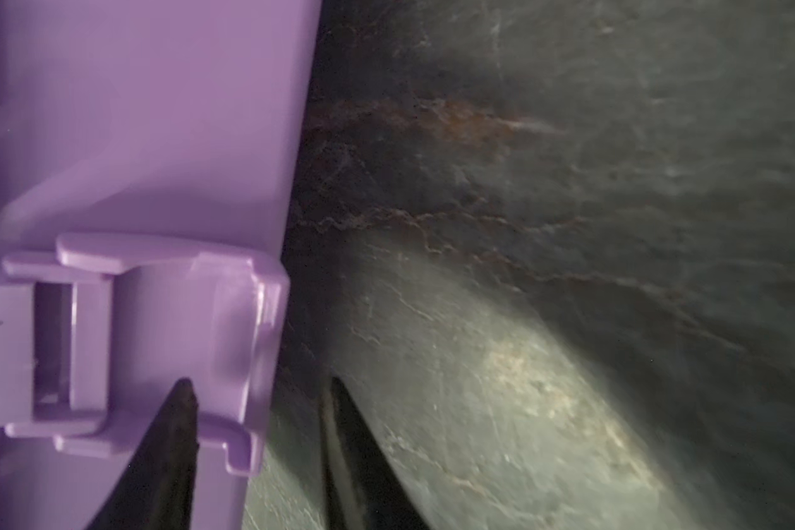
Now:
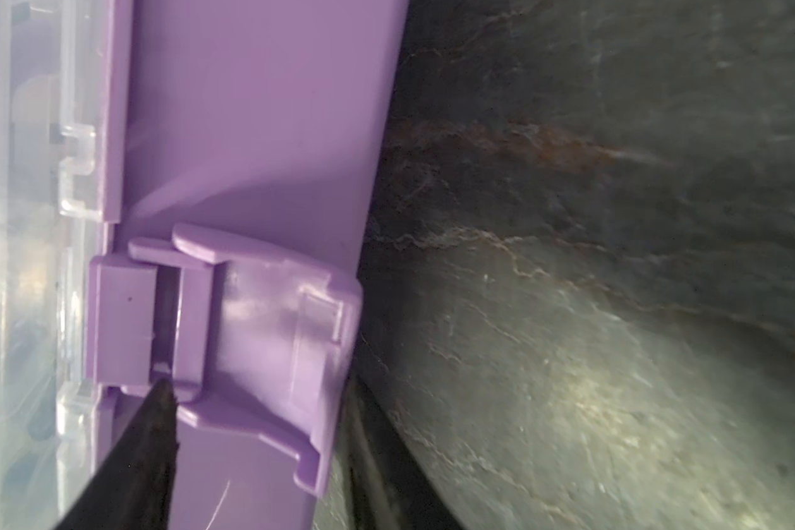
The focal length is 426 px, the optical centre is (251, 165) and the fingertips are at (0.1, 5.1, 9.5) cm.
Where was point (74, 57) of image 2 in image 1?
out of view
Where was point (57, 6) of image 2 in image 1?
out of view
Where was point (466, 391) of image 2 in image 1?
[385, 372]
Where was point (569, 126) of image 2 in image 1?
[472, 98]
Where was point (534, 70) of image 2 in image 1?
[440, 43]
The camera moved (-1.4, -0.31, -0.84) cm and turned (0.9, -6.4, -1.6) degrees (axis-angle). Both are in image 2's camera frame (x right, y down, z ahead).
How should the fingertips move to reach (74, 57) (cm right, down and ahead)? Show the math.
Same point in image 1: out of view, so can't triangulate
Depth: about 8.9 cm
Right of the camera: about -3.7 cm
Down from the camera: about -2.1 cm
Offset = (right, down, depth) - fingertips = (-3.7, -2.1, 8.9) - (0.1, 5.1, 9.5) = (-3.8, -7.2, -0.6) cm
Between the fingers? no
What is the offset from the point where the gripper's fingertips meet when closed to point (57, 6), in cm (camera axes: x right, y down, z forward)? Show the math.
Same point in image 1: out of view, so can't triangulate
Depth: about 8.9 cm
Right of the camera: about -4.1 cm
Down from the camera: about -3.1 cm
Offset = (right, down, depth) - fingertips = (-4.1, -3.1, 8.9) - (0.1, 5.1, 9.5) = (-4.2, -8.2, -0.6) cm
Between the fingers? no
